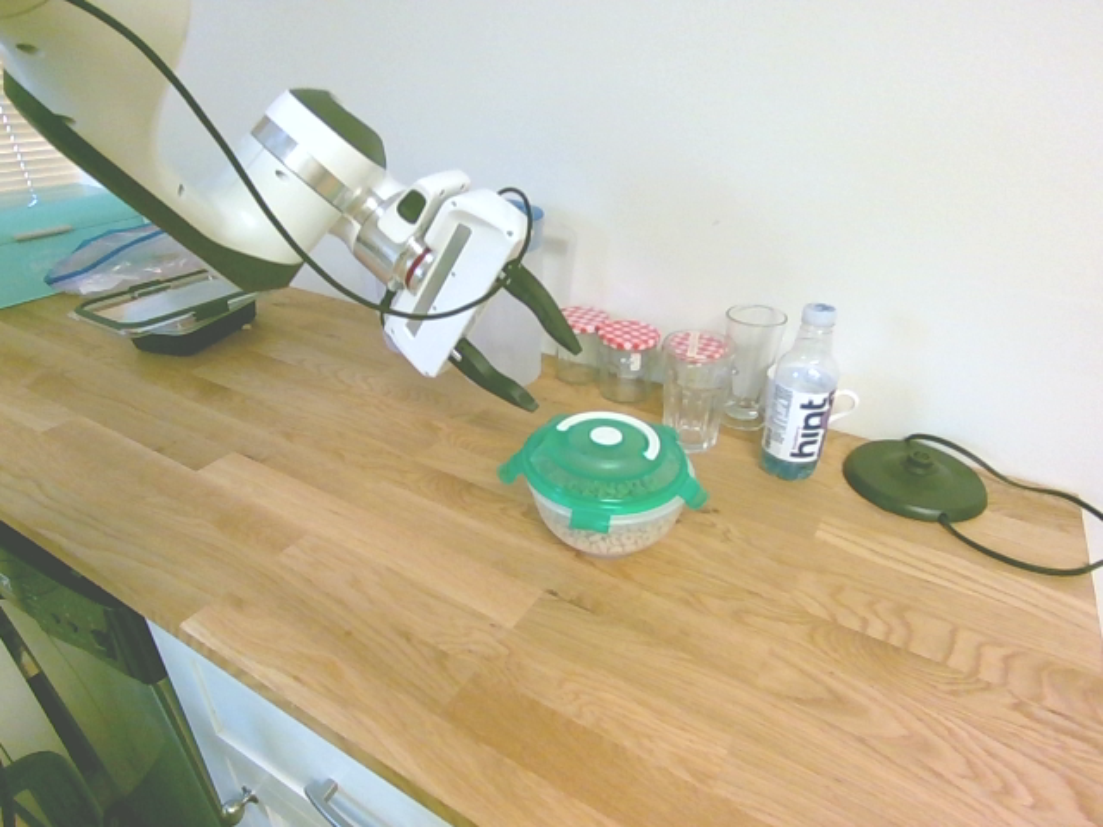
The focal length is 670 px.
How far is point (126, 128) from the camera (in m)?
0.393
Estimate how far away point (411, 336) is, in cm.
68.6
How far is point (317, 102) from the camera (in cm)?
53.1
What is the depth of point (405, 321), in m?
0.683
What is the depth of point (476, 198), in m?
0.585
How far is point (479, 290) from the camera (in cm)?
62.1
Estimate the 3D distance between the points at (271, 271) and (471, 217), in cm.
17.4
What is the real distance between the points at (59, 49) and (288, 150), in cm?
19.8
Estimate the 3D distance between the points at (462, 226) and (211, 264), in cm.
20.8
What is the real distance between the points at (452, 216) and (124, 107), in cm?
26.4
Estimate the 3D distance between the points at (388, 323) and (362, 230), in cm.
10.5
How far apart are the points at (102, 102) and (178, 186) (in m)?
0.096
